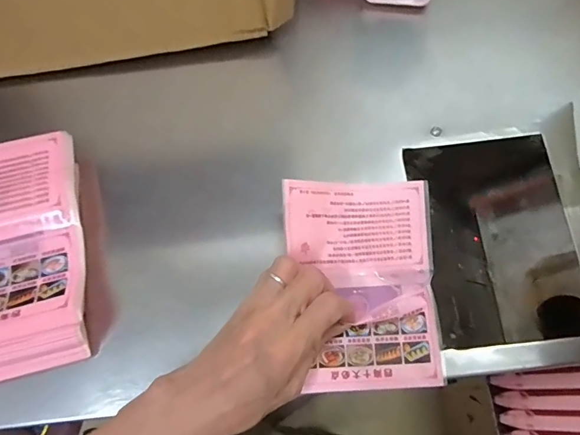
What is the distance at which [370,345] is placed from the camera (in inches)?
12.24

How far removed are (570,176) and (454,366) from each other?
191 millimetres

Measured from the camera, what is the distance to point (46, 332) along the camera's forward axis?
301mm

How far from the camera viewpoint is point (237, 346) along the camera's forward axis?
0.898 ft

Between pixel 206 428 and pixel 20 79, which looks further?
pixel 20 79

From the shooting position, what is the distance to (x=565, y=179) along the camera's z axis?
34.3 cm

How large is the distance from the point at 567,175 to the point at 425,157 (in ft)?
0.402

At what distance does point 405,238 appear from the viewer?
323 millimetres

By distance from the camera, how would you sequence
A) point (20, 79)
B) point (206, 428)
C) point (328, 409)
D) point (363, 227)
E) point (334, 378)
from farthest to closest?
1. point (328, 409)
2. point (20, 79)
3. point (363, 227)
4. point (334, 378)
5. point (206, 428)

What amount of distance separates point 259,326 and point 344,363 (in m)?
0.079

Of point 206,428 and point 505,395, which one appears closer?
point 206,428

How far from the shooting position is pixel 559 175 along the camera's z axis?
0.345m

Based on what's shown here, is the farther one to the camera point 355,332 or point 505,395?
point 505,395

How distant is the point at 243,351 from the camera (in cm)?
26.9

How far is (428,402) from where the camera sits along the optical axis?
0.475 metres

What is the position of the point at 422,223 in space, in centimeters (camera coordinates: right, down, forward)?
(10.6, 0.5, 32.4)

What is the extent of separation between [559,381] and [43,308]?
0.422 metres

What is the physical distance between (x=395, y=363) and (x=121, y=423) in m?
0.195

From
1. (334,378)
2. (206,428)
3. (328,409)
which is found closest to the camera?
(206,428)

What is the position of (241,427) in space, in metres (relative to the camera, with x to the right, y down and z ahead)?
(-0.031, 0.137, 0.270)

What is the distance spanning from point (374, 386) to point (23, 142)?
34.1 cm

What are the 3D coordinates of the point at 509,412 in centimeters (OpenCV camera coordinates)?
(20.7, 18.3, 36.8)

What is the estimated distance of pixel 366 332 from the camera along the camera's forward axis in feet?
1.035
